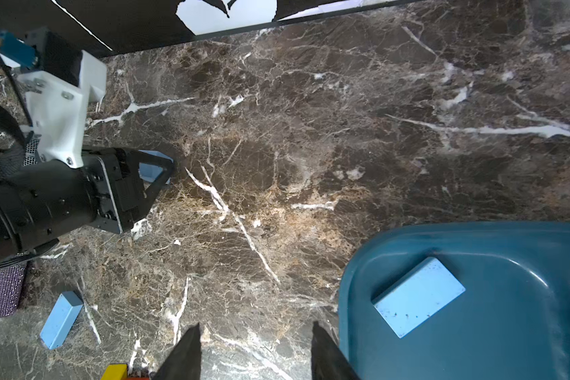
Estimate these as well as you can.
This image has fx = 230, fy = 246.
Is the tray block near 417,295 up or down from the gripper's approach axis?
Down
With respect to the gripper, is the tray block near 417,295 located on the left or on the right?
Right
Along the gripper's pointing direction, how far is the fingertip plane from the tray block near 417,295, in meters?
0.069m
